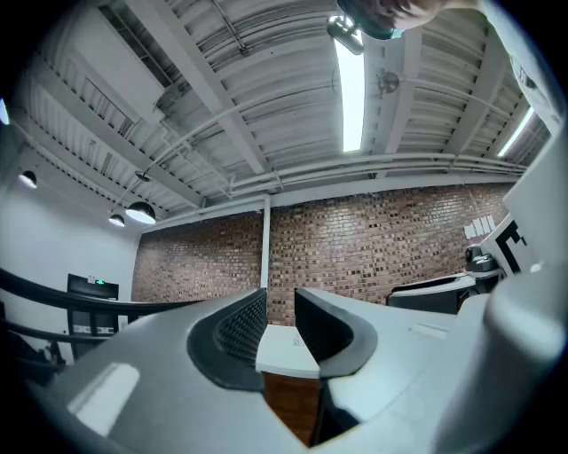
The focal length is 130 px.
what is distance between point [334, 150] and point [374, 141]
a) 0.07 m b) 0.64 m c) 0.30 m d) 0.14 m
b)
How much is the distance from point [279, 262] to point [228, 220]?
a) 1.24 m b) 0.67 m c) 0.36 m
a)
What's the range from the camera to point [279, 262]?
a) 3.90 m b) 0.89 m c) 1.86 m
c)
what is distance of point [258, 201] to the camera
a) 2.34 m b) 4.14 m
a)
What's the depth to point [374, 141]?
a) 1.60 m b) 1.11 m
a)
